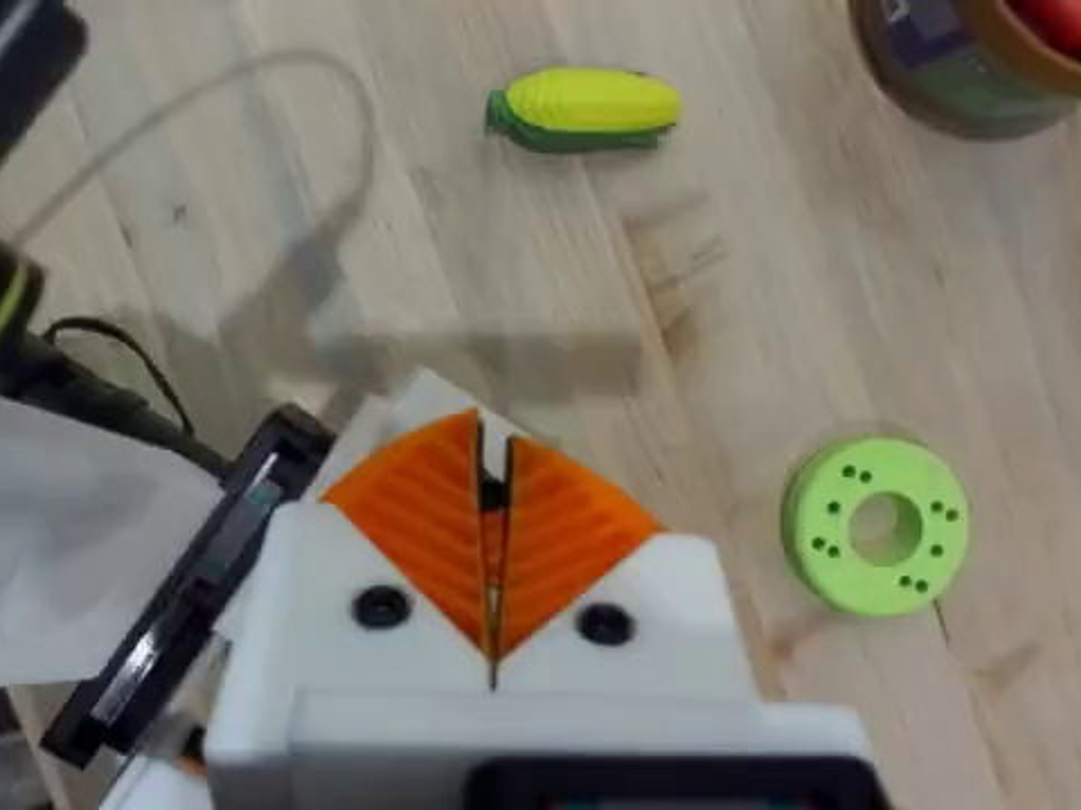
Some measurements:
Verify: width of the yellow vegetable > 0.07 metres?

No.

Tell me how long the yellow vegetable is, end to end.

About 0.090 metres.

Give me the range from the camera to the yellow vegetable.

About 0.371 metres.

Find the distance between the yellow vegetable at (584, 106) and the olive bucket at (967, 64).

About 0.163 metres.

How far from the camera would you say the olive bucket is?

About 0.352 metres.

